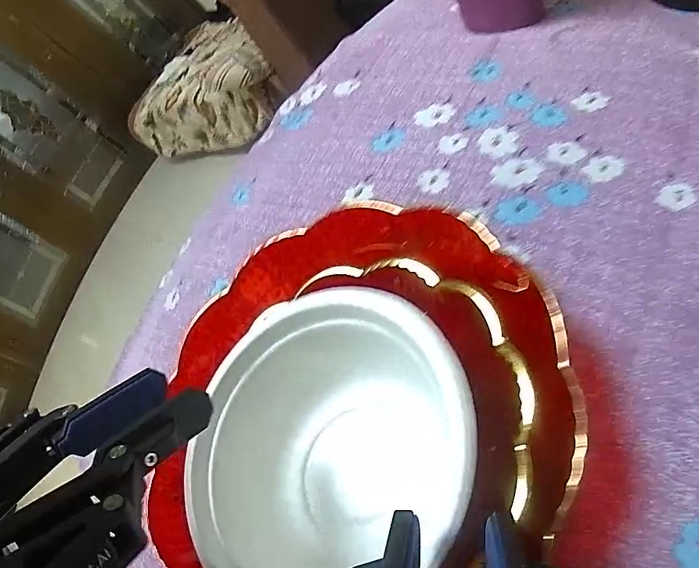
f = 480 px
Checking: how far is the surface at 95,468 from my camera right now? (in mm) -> 138 millimeters
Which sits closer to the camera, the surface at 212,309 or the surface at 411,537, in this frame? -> the surface at 411,537
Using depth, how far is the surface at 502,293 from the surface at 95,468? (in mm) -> 155 millimeters
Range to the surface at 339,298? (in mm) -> 167 millimeters
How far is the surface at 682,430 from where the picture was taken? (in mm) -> 139 millimeters
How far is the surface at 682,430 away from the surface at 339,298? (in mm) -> 135 millimeters
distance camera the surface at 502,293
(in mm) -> 165 millimeters
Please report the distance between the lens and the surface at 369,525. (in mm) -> 151 millimeters
